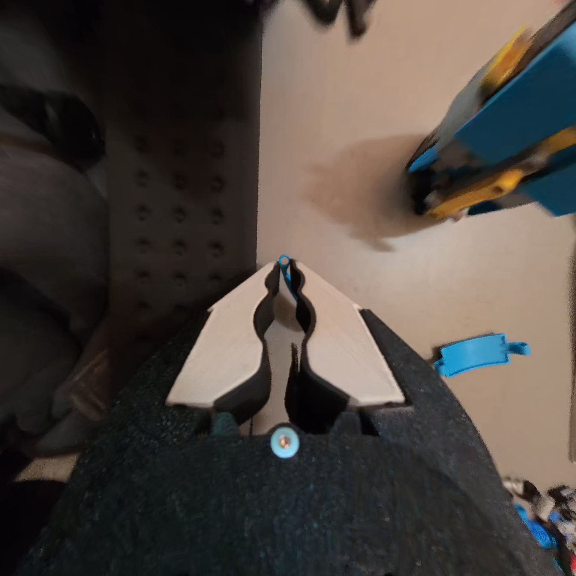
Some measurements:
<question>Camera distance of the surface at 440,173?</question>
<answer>0.156 m.</answer>
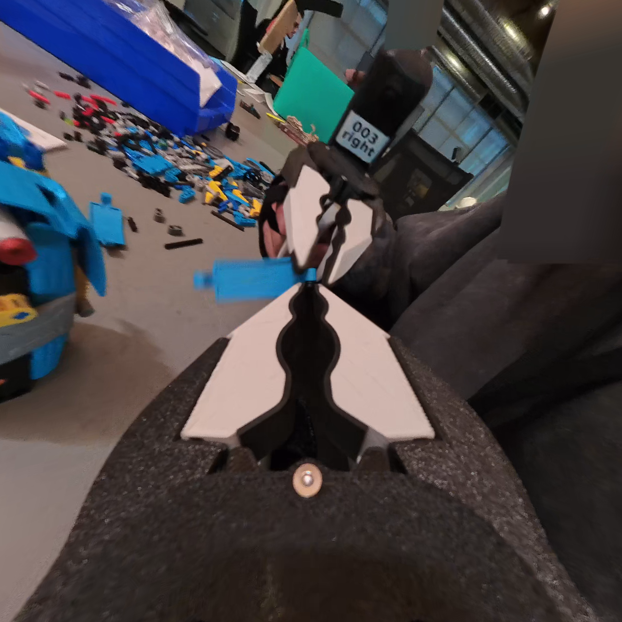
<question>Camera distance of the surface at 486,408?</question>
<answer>0.184 m.</answer>
